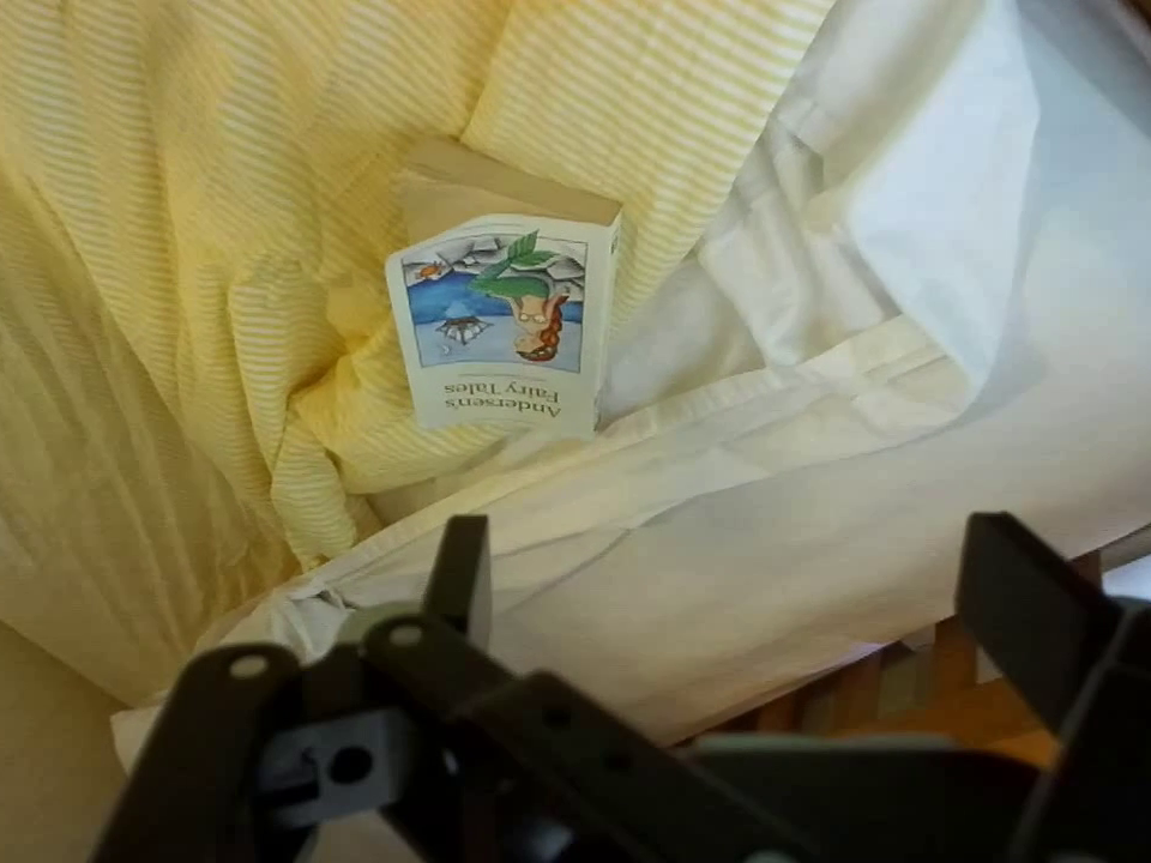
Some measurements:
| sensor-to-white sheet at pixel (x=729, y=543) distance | 65.3 centimeters. |
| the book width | 12.9 centimeters. |
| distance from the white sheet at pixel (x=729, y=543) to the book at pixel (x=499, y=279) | 27.3 centimeters. |
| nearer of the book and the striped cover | The book. |
